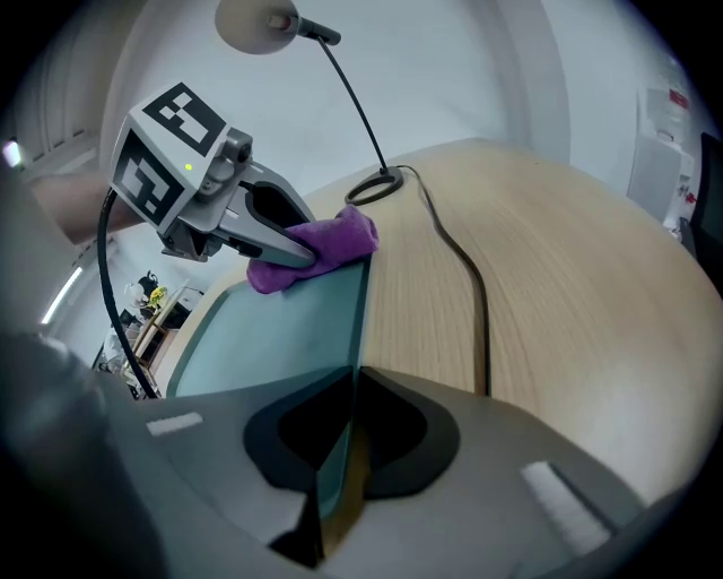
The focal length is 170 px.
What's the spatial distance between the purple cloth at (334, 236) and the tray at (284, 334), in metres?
0.107 metres
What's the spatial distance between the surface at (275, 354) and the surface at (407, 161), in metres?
0.650 metres
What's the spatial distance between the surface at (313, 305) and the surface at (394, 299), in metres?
0.084 metres
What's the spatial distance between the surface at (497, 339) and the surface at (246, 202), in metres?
0.213 metres
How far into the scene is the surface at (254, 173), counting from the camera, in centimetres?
13.5 centimetres
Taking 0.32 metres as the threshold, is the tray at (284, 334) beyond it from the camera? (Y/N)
N
